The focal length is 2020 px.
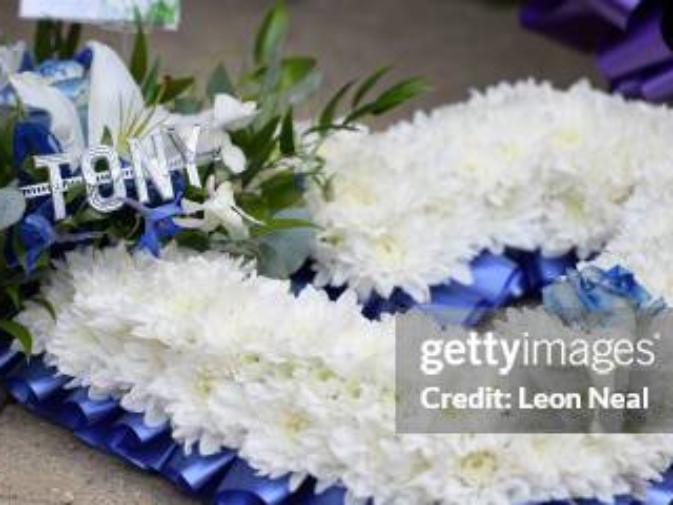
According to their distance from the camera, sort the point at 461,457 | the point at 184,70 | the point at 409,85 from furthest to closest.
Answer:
the point at 184,70 > the point at 409,85 > the point at 461,457

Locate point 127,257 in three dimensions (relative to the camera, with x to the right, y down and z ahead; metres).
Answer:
(-0.26, 0.01, 2.54)

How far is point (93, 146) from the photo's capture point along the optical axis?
251 centimetres

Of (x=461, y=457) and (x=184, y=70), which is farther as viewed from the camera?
(x=184, y=70)

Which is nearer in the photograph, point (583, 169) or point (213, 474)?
point (213, 474)

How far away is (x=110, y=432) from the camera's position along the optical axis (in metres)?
2.52

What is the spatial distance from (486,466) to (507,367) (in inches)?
6.8

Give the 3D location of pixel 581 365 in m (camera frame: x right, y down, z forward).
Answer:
(0.29, 0.13, 2.41)

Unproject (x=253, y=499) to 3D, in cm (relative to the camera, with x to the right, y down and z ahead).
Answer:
(-10, 29, 238)

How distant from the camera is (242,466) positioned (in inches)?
93.9

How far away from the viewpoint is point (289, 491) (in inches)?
92.2

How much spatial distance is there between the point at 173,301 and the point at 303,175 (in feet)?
1.09

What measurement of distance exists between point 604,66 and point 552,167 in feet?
0.96

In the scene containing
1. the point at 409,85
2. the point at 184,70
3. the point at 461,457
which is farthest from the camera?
the point at 184,70

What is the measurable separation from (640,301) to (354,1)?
5.01 ft

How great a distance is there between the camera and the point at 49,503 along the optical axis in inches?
95.2

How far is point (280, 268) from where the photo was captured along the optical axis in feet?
8.67

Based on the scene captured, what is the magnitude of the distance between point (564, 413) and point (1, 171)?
2.55ft

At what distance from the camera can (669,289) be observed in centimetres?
253

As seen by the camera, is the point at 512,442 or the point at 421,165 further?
the point at 421,165

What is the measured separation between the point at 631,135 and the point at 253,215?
603 mm

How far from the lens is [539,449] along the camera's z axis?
7.52 ft

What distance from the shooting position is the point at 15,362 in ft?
8.62
